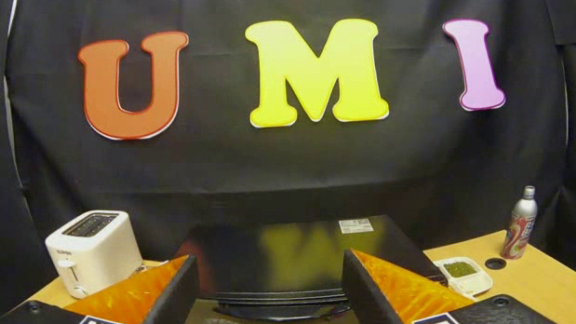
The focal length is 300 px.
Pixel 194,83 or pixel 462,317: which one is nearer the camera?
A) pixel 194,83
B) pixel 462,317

B)

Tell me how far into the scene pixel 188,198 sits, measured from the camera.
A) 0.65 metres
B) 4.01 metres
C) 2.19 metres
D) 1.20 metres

A)

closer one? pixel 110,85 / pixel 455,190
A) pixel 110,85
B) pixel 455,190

A)

